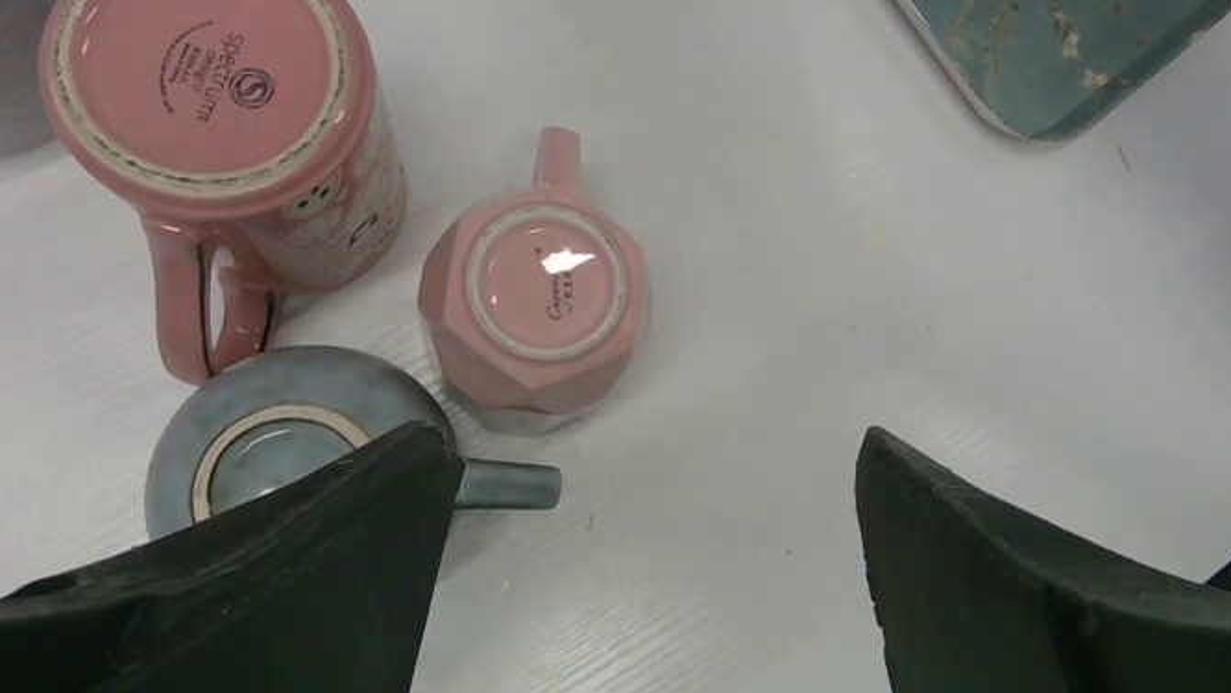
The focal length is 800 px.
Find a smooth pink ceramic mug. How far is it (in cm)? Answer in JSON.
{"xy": [215, 104], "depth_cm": 22.2}
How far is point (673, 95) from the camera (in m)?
0.376
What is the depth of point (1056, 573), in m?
0.079
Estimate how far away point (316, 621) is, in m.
0.095
